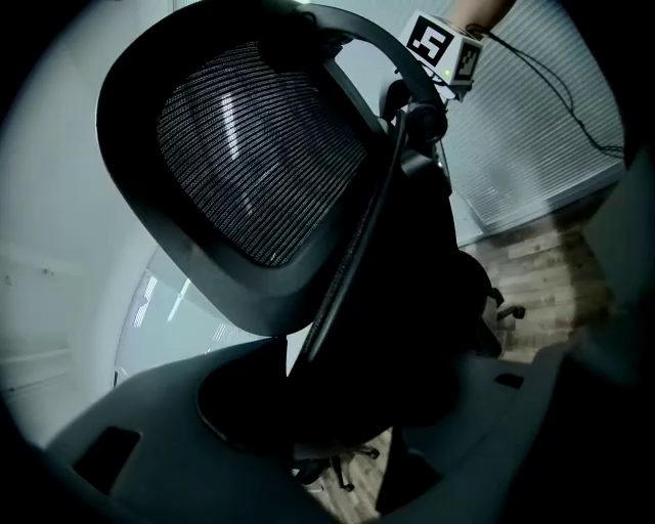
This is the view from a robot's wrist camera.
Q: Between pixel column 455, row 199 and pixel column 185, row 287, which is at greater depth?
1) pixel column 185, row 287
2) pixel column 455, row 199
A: 1
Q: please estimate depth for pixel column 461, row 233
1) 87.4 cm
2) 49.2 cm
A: 1
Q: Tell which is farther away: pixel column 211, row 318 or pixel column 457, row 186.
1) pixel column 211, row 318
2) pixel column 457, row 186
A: 1
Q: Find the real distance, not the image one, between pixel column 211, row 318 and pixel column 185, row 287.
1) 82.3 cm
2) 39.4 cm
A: 2
